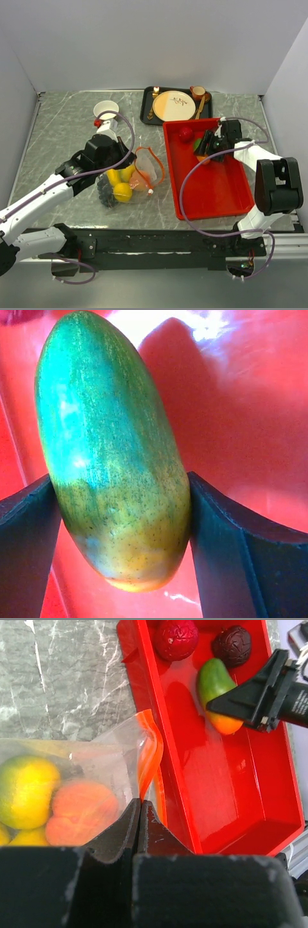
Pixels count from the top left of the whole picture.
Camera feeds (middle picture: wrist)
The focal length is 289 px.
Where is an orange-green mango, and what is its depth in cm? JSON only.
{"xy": [109, 434], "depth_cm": 10.1}
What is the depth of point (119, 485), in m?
0.101
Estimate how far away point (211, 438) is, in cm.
15.5
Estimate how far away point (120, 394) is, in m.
0.102
